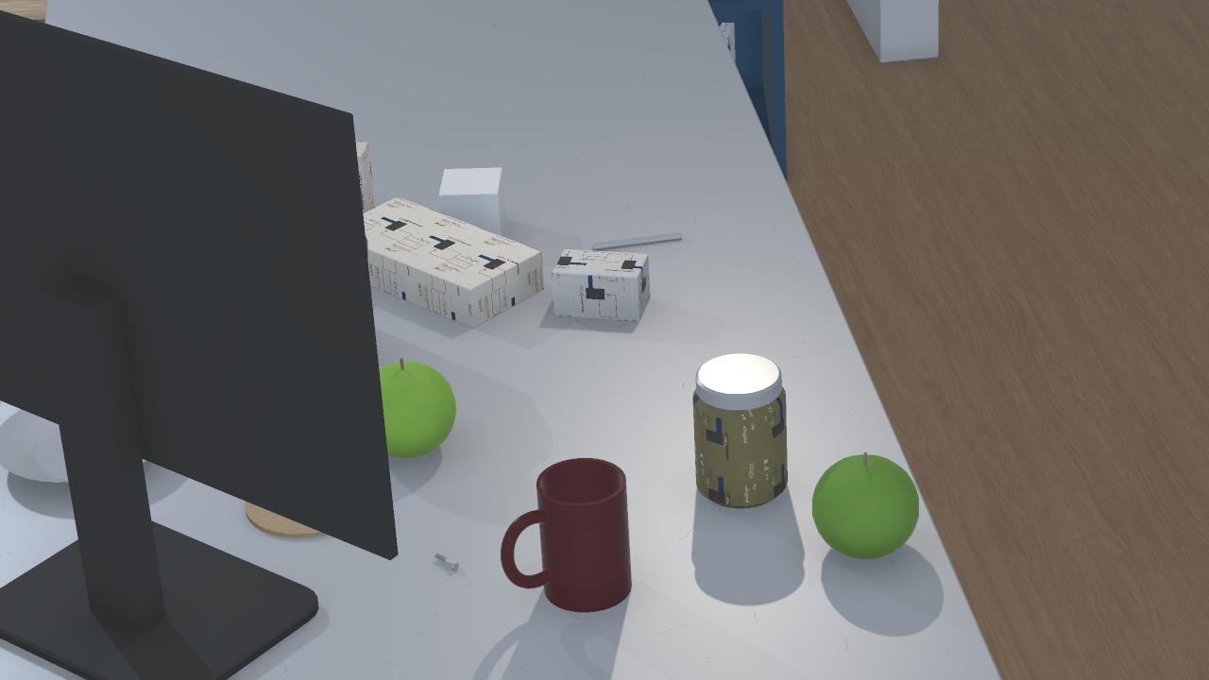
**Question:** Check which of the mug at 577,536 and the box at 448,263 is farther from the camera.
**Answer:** box

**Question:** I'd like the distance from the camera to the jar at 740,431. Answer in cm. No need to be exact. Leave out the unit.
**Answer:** 212

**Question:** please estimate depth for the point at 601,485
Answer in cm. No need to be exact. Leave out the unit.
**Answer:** 207

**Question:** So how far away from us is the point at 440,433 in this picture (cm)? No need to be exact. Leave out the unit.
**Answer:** 223

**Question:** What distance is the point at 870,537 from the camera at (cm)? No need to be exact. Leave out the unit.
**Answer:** 205

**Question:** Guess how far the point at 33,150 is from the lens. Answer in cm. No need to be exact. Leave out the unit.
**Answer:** 191

